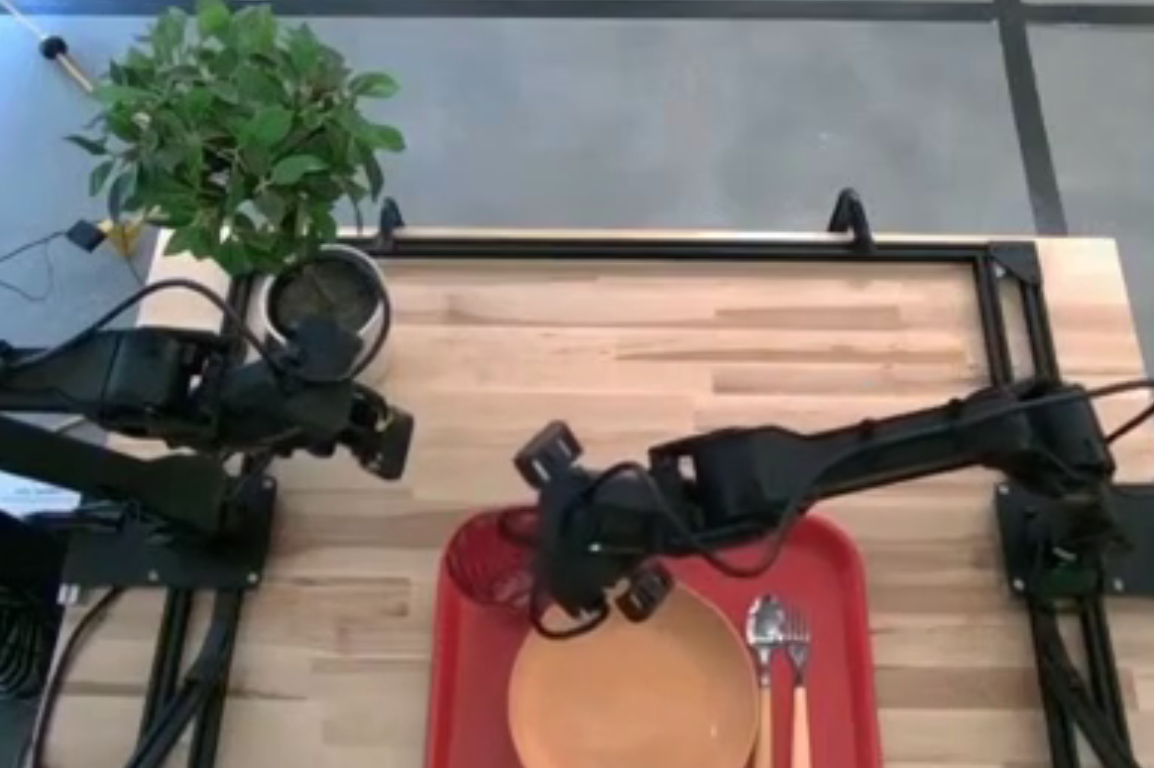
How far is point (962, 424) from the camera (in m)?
0.65
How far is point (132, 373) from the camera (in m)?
0.66
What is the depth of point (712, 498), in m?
0.66
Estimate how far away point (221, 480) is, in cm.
94.6
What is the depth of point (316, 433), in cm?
78.3
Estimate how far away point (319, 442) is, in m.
0.80
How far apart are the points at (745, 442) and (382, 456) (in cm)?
29.9
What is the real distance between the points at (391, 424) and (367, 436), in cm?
2.8
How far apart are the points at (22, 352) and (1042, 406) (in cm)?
74.7
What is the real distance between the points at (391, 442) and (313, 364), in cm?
10.3
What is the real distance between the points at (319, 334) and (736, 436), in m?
0.36
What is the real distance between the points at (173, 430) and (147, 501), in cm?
26.1
